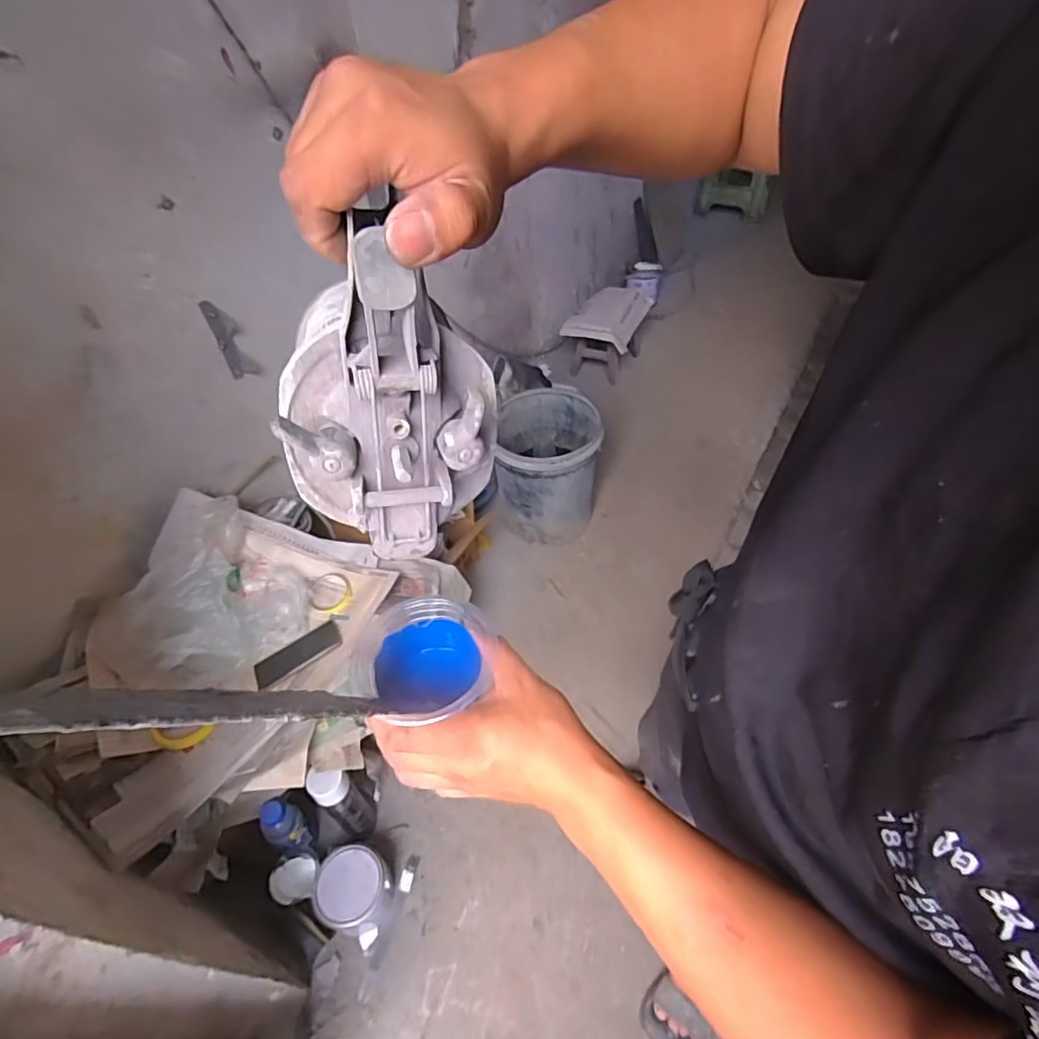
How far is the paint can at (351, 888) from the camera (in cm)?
109.0
